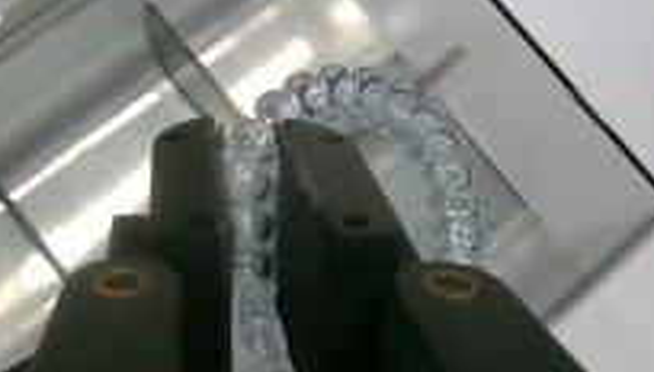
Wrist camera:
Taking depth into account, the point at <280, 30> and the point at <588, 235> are 10.9 centimetres apart.
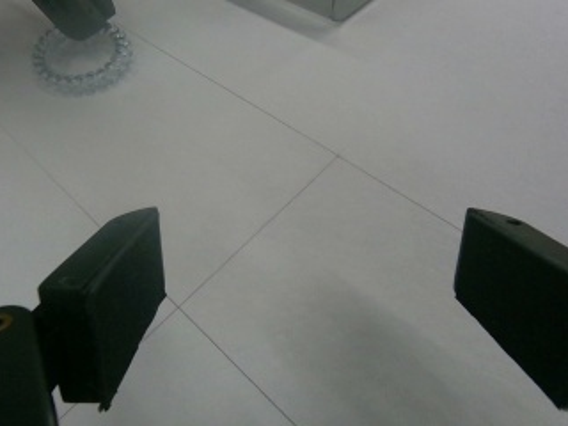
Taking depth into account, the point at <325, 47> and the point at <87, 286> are 19.5 centimetres apart.
